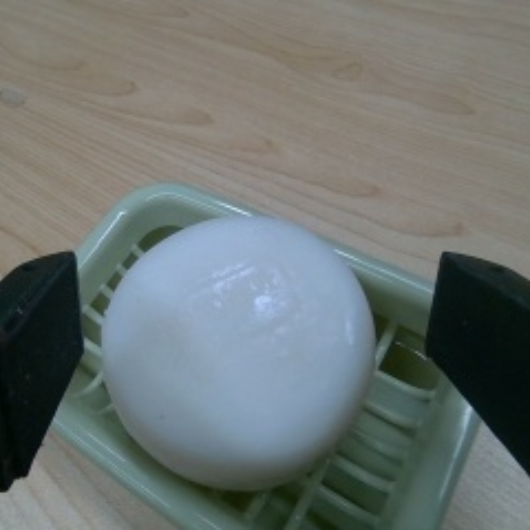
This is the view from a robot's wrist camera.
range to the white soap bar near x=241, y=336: 10.7 centimetres
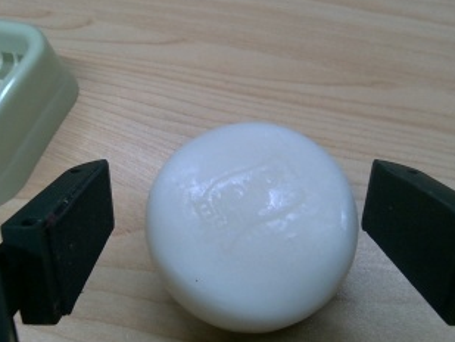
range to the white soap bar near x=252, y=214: 9.3 centimetres
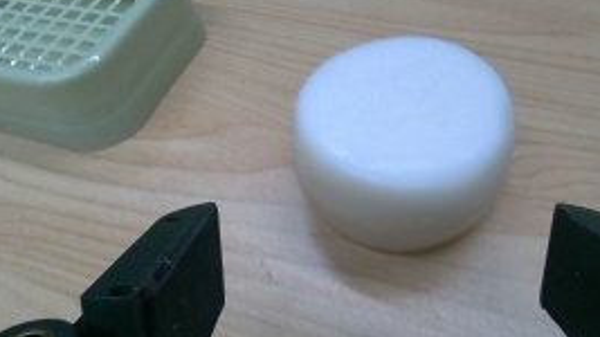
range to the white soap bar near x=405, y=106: 13.9 centimetres
